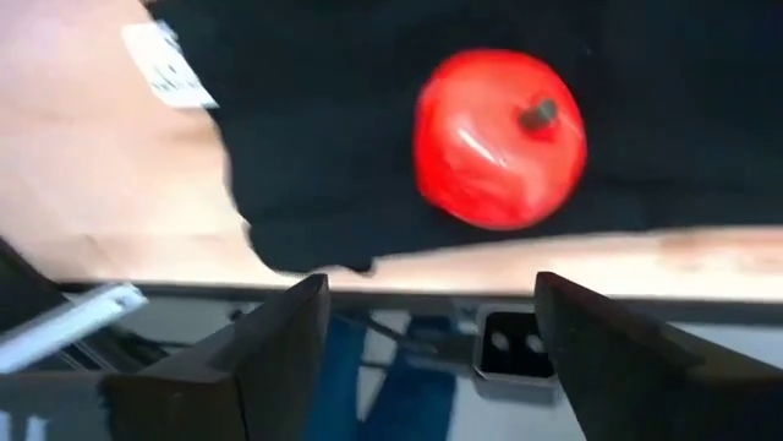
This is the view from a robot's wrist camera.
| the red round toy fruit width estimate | 53 mm |
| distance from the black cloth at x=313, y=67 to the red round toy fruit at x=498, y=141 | 86 mm |
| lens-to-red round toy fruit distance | 118 mm |
